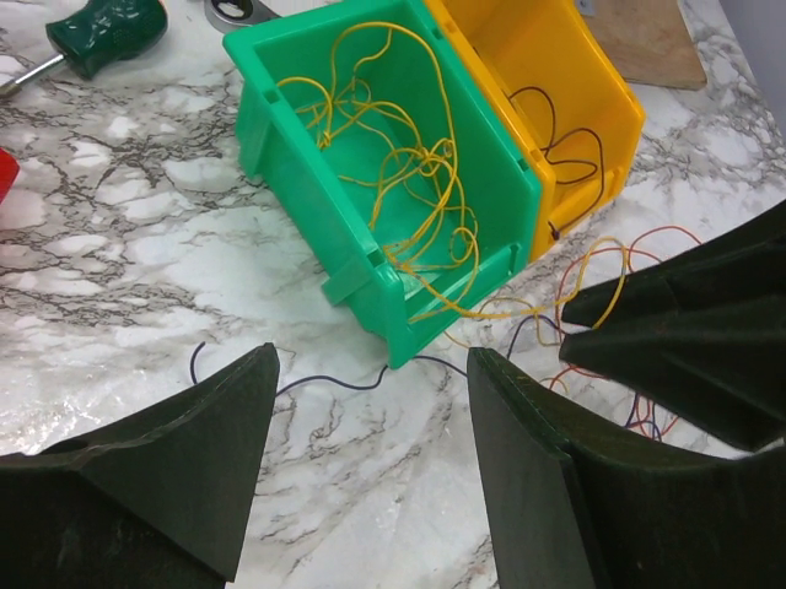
are my fingertips left of the yellow plastic bin at pixel x=528, y=52? Yes
Is the green plastic bin at pixel x=328, y=207 to the right of the screwdriver at pixel x=111, y=31 or to the left of it, in the image? Right
Down or up: in the picture, where is the yellow plastic bin at pixel x=528, y=52 compared with the green plastic bin at pixel x=328, y=207? Up
Seen from the camera, does the green plastic bin at pixel x=328, y=207 appear farther or closer than the yellow plastic bin at pixel x=528, y=52? Closer
To put the green plastic bin at pixel x=328, y=207 at the screwdriver at pixel x=111, y=31, which way in the frame must it move? Answer with up or down. Up
